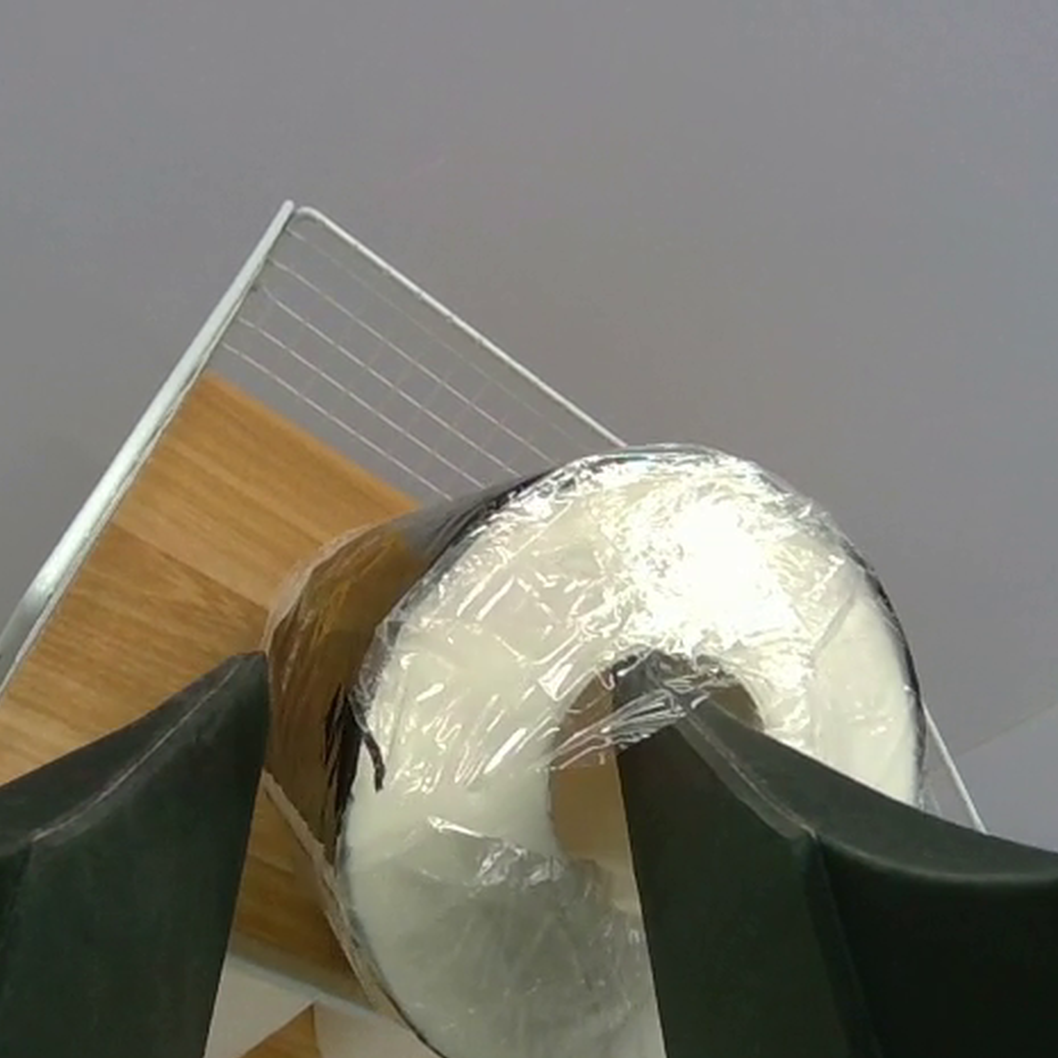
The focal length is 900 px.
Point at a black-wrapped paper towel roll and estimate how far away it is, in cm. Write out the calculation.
Position in the image: (449, 654)
Endpoints: (363, 974), (784, 487)
Apparent size = √((784 − 363)² + (974 − 487)²) = 644 px
True size ≈ 8.9 cm
Depth = focal length × true size ÷ apparent size = 900 × 8.9 ÷ 644 = 12.4 cm
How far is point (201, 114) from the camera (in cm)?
34.5
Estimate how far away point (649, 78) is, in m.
0.317
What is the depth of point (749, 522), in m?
0.127
